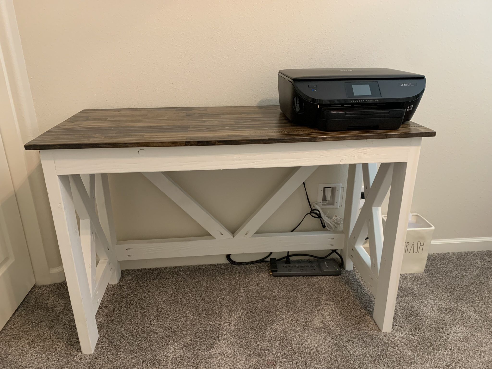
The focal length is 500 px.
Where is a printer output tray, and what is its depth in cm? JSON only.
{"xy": [357, 118], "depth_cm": 149.5}
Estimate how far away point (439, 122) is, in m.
1.990
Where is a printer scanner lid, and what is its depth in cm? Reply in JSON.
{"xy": [348, 74], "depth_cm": 153.8}
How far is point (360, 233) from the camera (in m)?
1.951
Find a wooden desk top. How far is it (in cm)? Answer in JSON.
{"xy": [193, 129], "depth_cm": 153.3}
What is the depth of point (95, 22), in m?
1.737
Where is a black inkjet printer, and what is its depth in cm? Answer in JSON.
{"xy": [349, 97], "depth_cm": 147.7}
